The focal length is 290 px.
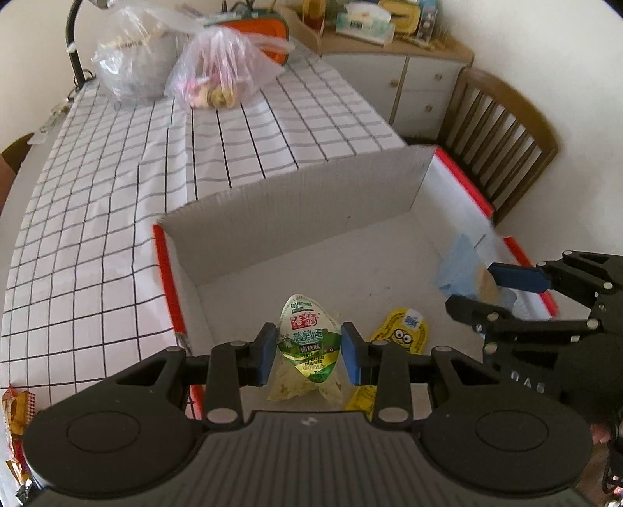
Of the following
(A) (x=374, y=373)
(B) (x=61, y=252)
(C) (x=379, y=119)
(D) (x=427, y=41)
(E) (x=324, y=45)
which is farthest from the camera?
(D) (x=427, y=41)

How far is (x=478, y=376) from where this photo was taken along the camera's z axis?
0.241 ft

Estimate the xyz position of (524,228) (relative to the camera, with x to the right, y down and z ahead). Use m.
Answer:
(0.734, -0.106, 0.790)

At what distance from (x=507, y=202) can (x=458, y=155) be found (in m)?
0.284

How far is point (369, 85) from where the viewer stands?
2.422ft

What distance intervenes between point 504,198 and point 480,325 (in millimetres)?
883

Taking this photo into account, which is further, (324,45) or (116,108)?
(324,45)

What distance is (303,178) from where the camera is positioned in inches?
9.36

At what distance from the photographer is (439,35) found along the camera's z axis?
2.484 feet

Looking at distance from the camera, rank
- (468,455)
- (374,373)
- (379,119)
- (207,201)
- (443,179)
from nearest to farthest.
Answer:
1. (468,455)
2. (374,373)
3. (207,201)
4. (443,179)
5. (379,119)

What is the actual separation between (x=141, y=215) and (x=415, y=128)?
3.164ft

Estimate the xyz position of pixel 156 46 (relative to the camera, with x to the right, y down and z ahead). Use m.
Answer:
(-0.299, -0.418, 0.400)

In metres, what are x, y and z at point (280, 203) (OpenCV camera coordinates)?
(-0.024, -0.049, 0.250)

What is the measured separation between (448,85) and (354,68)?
392 mm

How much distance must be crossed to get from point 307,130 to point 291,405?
390mm

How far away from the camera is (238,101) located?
0.464 metres

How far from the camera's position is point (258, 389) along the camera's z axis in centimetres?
24.0

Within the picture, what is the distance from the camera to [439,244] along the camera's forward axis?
31.6 cm

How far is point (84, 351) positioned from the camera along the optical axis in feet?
0.789

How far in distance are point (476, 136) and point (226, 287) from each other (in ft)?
3.237

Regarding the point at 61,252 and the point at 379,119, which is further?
the point at 379,119

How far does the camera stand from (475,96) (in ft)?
2.515

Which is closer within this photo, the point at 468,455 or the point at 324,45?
the point at 468,455
